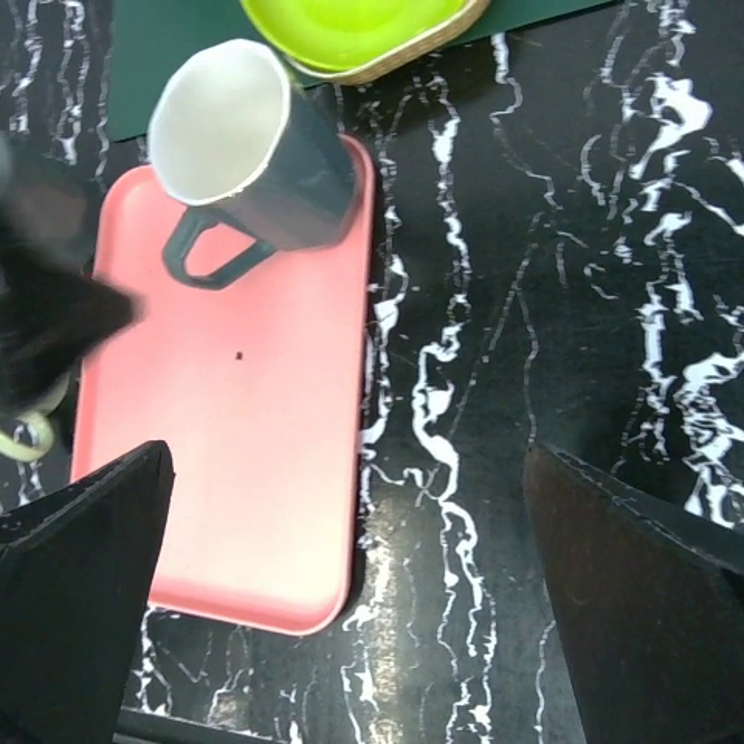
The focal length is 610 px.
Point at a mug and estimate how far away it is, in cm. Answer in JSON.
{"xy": [242, 151], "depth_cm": 29.6}
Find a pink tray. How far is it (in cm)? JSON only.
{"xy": [242, 375], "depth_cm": 39.9}
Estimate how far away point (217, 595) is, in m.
0.385
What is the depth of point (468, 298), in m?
0.346
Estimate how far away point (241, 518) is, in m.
0.385
